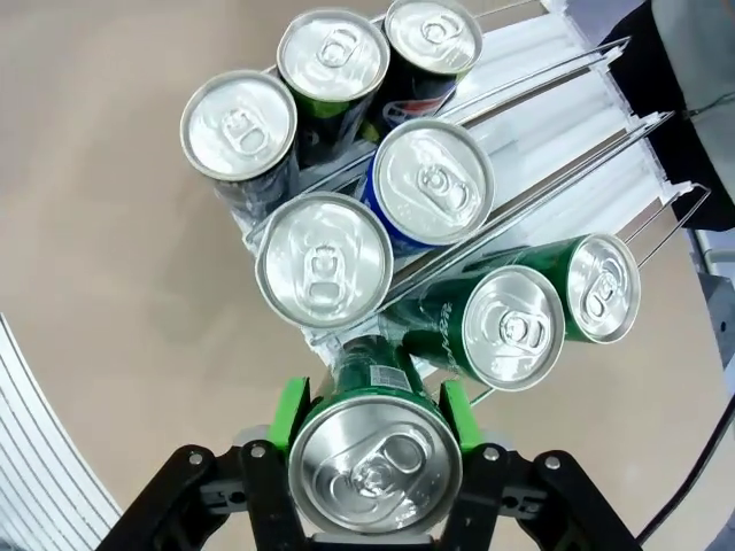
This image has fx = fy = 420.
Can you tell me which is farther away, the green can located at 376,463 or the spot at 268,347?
The spot at 268,347 is the farther one.

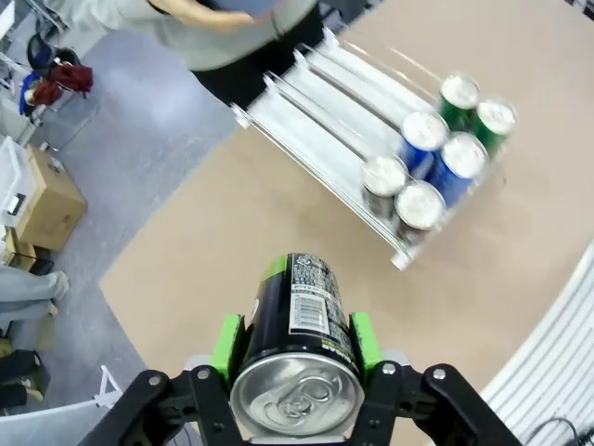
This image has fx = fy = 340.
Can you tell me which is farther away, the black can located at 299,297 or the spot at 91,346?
The spot at 91,346 is the farther one.

